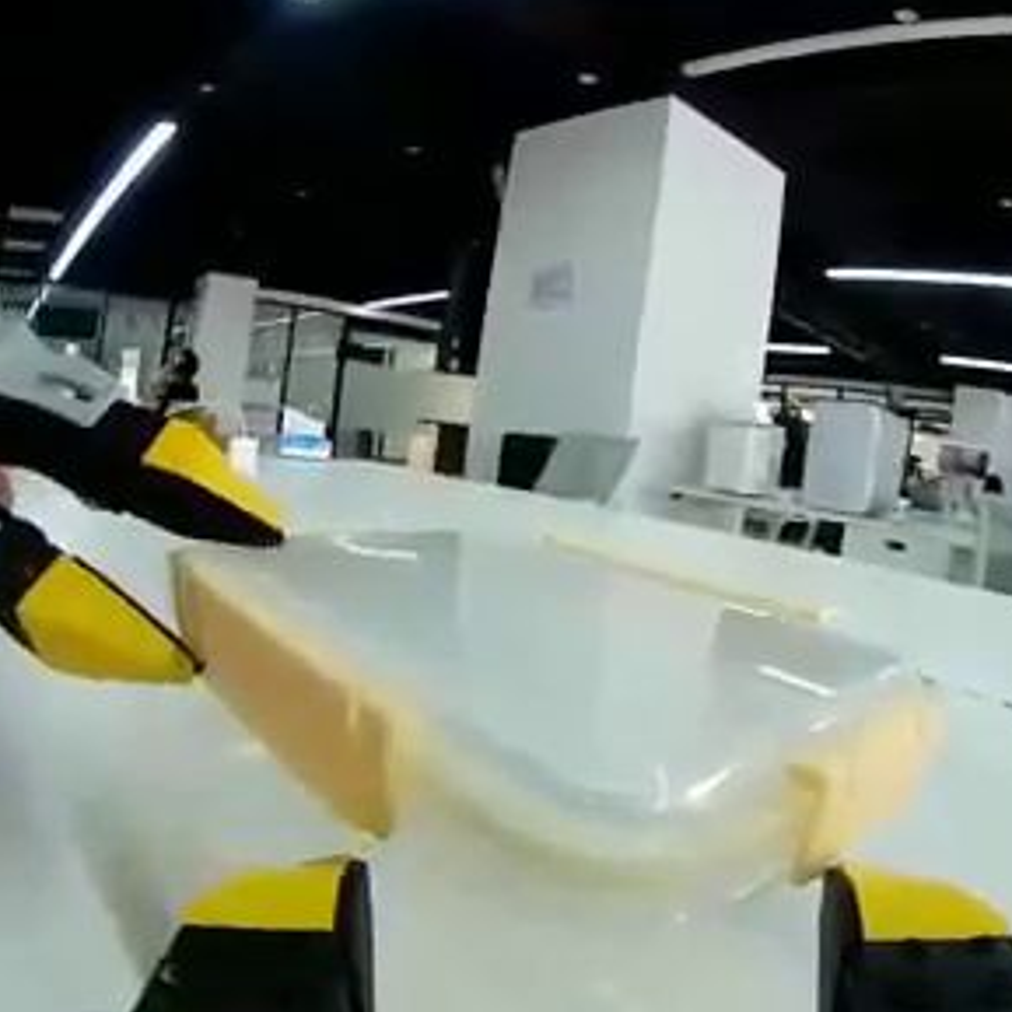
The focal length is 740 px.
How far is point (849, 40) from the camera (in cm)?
231.7
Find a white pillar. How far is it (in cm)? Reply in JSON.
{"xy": [632, 292], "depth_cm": 304.9}
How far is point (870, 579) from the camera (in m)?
0.93
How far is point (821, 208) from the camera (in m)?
4.02
